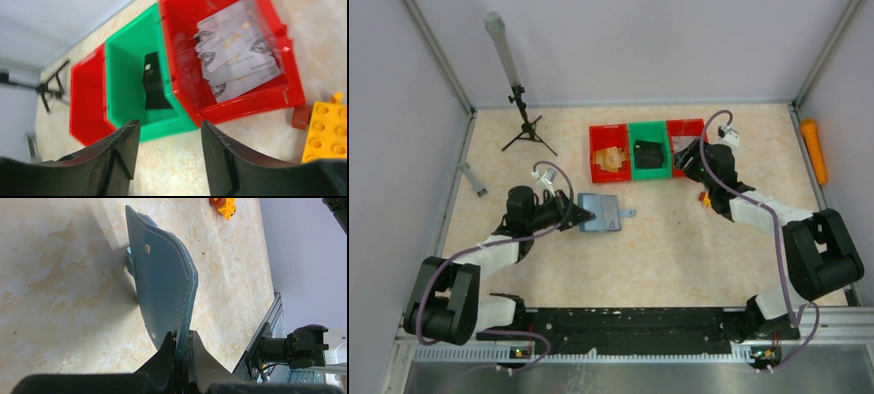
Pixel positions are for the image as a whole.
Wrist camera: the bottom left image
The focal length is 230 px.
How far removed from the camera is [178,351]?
0.105 meters

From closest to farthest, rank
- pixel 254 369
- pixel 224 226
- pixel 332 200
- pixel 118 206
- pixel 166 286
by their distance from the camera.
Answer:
pixel 166 286 < pixel 118 206 < pixel 332 200 < pixel 224 226 < pixel 254 369

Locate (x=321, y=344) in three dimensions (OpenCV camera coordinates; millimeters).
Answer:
(315, 103, 462)

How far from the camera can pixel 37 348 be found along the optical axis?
171mm

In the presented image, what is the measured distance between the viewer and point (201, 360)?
0.312 feet

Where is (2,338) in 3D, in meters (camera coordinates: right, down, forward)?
(-0.114, 0.029, 0.155)

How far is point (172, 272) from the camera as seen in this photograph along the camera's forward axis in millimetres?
131

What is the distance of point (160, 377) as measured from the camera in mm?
76

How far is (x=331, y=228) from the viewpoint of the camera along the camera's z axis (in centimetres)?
65.2

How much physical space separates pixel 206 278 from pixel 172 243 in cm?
26.6

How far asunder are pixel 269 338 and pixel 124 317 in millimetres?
446

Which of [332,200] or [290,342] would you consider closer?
[332,200]

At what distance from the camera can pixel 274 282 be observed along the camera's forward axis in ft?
2.636

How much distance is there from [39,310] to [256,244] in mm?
586

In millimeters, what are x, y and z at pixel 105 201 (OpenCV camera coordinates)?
(-67, -93, 232)

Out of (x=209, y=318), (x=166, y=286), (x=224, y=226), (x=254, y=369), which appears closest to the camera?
(x=166, y=286)

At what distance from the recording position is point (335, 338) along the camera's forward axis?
45.8 centimetres

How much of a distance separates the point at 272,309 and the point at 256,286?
6.24 inches

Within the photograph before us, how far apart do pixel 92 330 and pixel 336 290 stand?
0.778m

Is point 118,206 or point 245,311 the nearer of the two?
point 118,206

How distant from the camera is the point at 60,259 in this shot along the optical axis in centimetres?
19.1

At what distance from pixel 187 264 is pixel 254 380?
0.484 meters

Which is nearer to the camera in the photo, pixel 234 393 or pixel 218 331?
pixel 234 393
